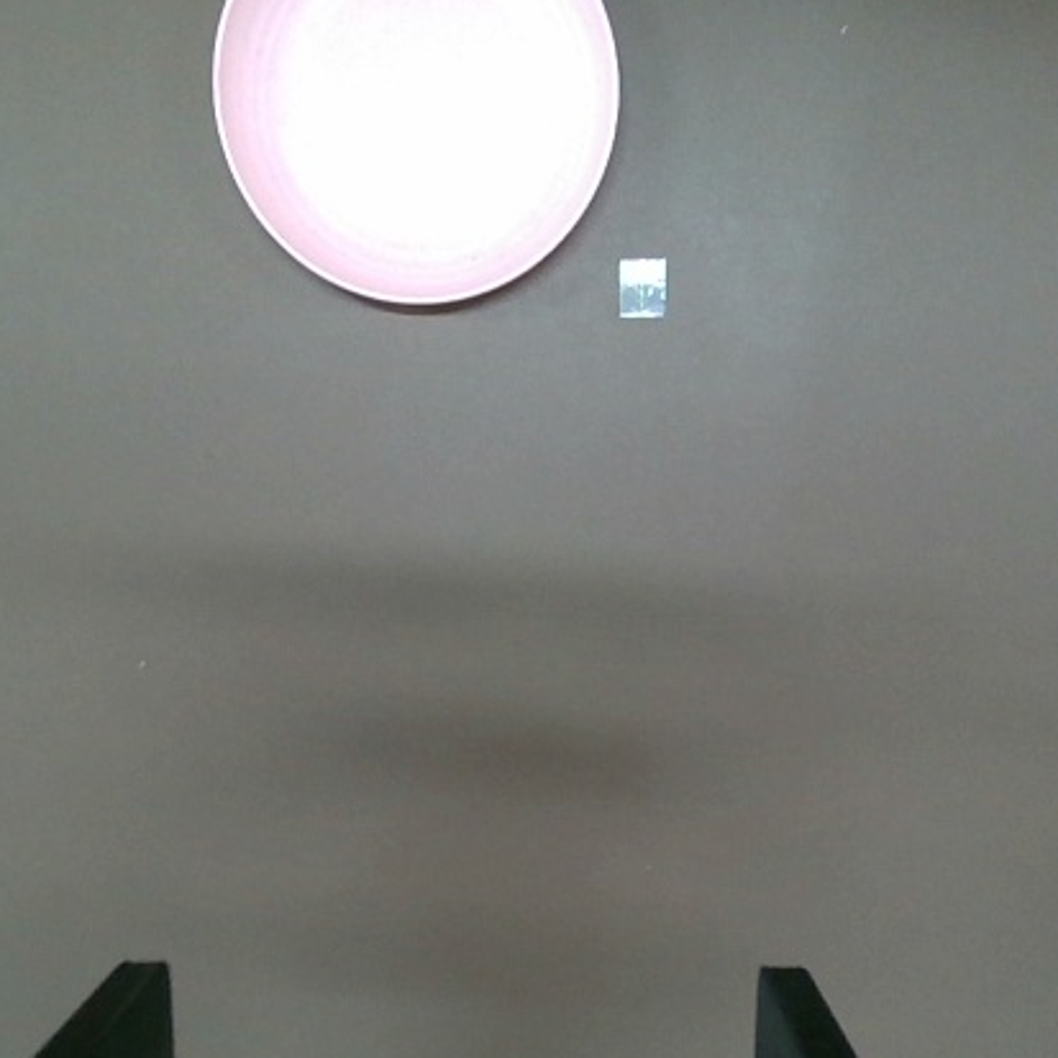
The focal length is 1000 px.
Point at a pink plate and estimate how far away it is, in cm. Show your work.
Position in the image: (416, 131)
Edges: (224, 144), (610, 144)
Span in pixels = 610 - 224 = 386 px
Physical span ≈ 19.0 cm
Distance from the camera = focal length * physical span / span in pixels = 1000 * 19.0 / 386 = 49.2 cm
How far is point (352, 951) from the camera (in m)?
0.602
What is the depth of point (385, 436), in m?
0.537
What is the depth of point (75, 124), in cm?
50.6
